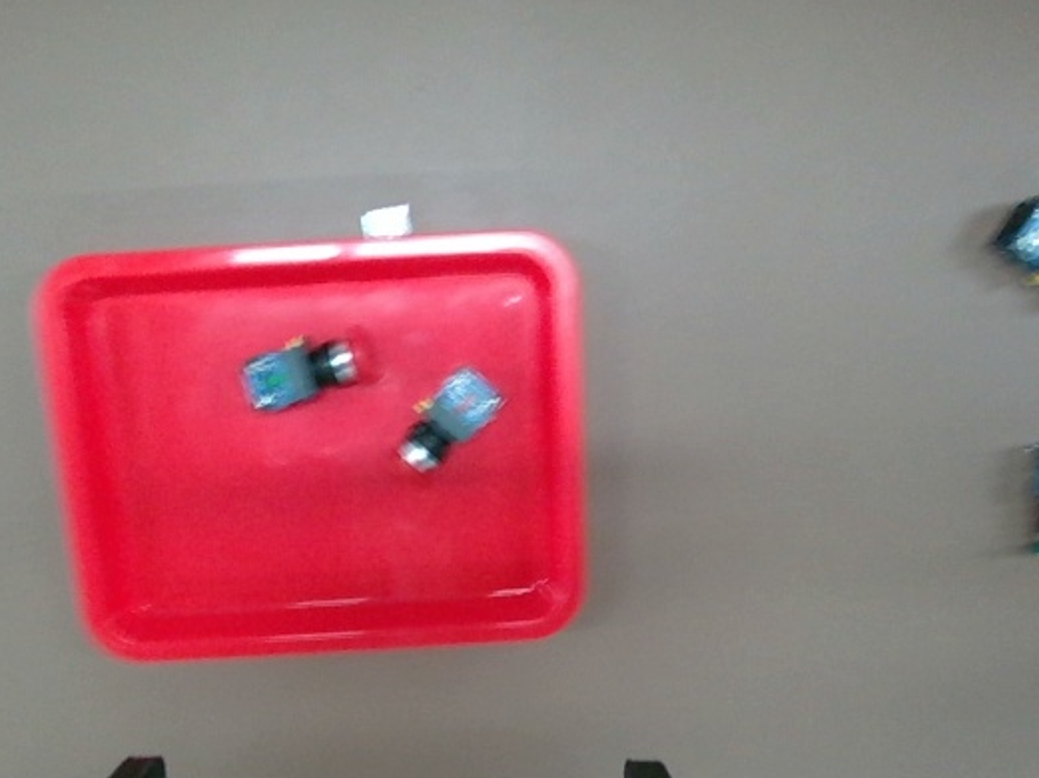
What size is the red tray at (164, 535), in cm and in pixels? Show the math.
Real span ≈ 33.3 cm
Opposite edges: (56, 462), (581, 431)
Span in pixels = √((581 − 56)² + (462 − 431)²) = 526 px
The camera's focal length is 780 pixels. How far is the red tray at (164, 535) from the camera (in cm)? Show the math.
Distance = focal length × real span ÷ span in pixels = 780 × 33.3 ÷ 526 = 49.4 cm
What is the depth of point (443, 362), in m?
0.51
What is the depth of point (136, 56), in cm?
46.7
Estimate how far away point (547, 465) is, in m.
0.51
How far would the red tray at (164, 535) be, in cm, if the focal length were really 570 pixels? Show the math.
Distance = focal length × real span ÷ span in pixels = 570 × 33.3 ÷ 526 = 36.1 cm
